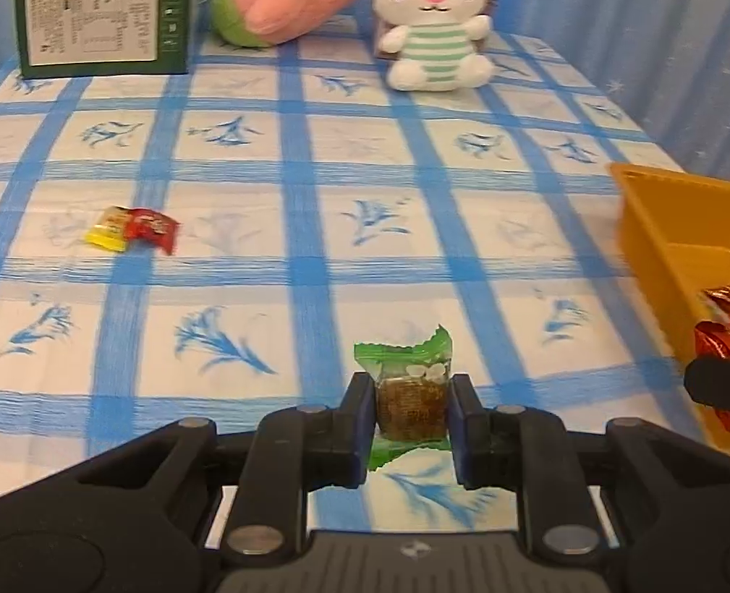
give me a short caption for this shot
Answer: Gripper closing on a wrapped sweet
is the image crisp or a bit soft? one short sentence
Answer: It's a bit soft and grainy, especially toward the back of the table.
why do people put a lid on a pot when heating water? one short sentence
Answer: The lid traps heat and steam so the water boils faster.
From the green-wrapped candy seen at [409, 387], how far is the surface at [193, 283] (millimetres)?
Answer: approx 235 mm
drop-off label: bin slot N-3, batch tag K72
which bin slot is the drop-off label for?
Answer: Slot N-3
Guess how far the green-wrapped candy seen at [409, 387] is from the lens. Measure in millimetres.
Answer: It's roughly 144 mm from the lens.
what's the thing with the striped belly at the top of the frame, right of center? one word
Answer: Plushie
